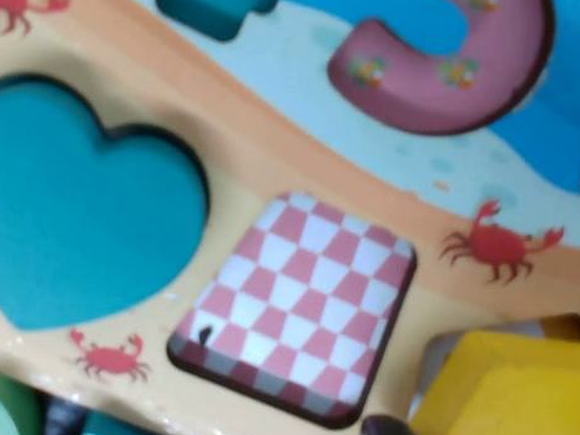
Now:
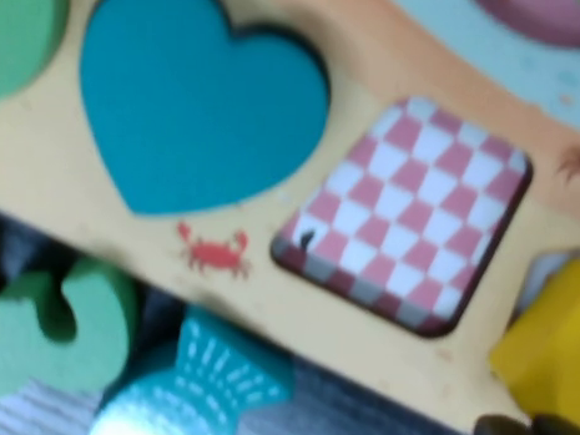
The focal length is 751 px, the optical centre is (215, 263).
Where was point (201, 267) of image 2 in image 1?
[98, 372]
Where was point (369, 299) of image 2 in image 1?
[274, 391]
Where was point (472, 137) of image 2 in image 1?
[356, 226]
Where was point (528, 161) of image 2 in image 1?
[412, 246]
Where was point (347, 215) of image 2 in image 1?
[243, 308]
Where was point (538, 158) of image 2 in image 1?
[421, 244]
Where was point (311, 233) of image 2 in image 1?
[208, 329]
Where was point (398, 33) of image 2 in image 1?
[270, 131]
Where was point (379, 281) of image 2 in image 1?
[282, 371]
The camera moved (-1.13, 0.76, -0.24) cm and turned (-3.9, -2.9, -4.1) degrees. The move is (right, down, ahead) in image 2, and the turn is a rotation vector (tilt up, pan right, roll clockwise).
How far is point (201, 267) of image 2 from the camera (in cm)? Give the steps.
In image 1: (98, 372)
Lens distortion: small
Without the rotation = (98, 372) rotated by (3.9, 2.9, 4.1) degrees = (132, 313)
Disparity in x = 132 - 201 = -69 px
Pixels from centre = 132 - 215 = -83 px
Depth = (focal length · move right - pixels from centre · move ahead) / disparity = (751 · (-1.13) - (-83) · (-0.24)) / (-69) = (-848.63 - 19.92) / (-69) = -868.55 / (-69) = 12.6 cm
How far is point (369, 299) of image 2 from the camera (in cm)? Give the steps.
In image 1: (274, 391)
Lens distortion: small
Without the rotation = (274, 391) rotated by (3.9, 2.9, 4.1) degrees = (304, 345)
Disparity in x = 304 - 369 = -65 px
Pixels from centre = 304 - 215 = 89 px
Depth = (focal length · move right - pixels from centre · move ahead) / disparity = (751 · (-1.13) - 89 · (-0.24)) / (-65) = (-848.63 - (-21.36)) / (-65) = -827.27 / (-65) = 12.7 cm
